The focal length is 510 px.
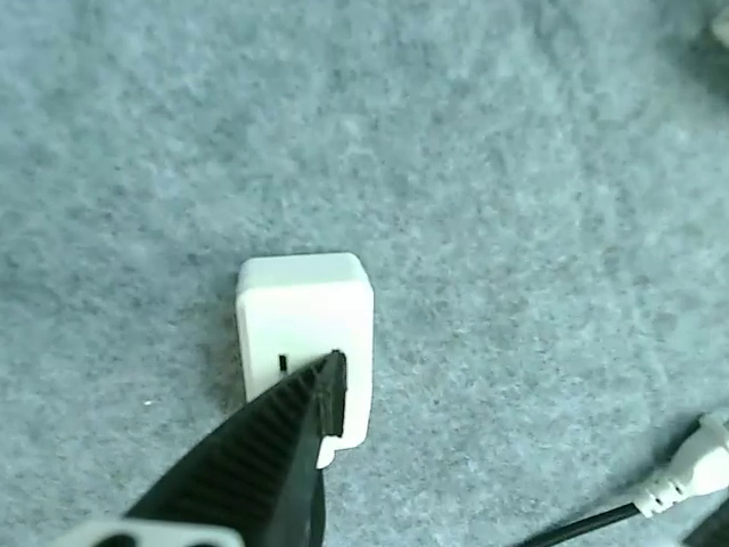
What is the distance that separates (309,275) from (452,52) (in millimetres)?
57

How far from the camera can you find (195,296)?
0.410ft

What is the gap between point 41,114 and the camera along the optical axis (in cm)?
10.5

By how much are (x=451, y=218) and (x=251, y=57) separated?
5.7 centimetres

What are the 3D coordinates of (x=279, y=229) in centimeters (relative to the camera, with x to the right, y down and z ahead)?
(-2.3, -1.1, 12.0)

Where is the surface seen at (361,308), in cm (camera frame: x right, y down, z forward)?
(-0.4, 0.7, 11.4)

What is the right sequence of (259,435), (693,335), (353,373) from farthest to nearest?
1. (693,335)
2. (353,373)
3. (259,435)

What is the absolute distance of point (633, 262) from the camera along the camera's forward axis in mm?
136

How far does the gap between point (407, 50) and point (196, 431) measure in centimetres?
11.1

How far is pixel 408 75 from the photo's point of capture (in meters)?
0.110

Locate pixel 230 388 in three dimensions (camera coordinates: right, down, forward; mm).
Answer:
(-39, 30, 137)

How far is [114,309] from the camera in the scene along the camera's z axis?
12.4 centimetres

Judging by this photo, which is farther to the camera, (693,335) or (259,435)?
(693,335)

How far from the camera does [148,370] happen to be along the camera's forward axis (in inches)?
5.19

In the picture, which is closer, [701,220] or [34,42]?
[34,42]

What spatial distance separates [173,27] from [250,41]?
0.015 m

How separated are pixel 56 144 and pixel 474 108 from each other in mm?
89

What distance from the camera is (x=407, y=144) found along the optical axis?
116 millimetres

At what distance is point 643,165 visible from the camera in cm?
12.5

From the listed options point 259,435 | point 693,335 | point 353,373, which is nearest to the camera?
point 259,435

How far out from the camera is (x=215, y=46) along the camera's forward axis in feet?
0.339

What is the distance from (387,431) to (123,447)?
73mm

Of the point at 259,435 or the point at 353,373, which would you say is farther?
the point at 353,373
